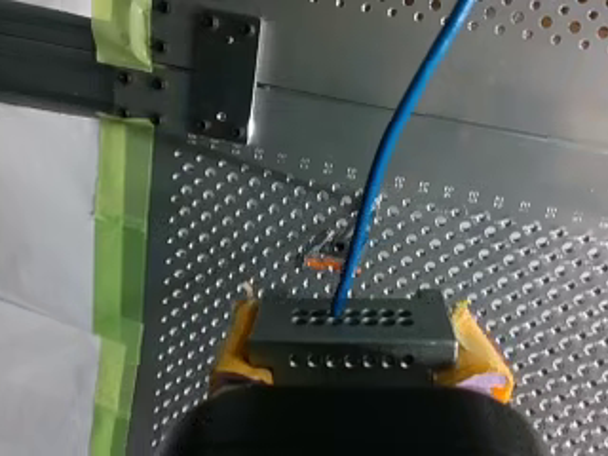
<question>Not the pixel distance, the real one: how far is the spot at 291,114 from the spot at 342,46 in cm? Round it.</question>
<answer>7cm</answer>
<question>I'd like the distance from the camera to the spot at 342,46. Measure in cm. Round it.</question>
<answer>44cm</answer>
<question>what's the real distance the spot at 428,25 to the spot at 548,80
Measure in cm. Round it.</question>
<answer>10cm</answer>
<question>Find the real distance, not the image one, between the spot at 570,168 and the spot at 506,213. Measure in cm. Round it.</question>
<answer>6cm</answer>
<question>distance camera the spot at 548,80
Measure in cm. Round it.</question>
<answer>41cm</answer>
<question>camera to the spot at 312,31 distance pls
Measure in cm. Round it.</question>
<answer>45cm</answer>
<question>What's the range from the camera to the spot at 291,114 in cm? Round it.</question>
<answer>47cm</answer>
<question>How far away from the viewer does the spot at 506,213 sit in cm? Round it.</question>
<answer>44cm</answer>
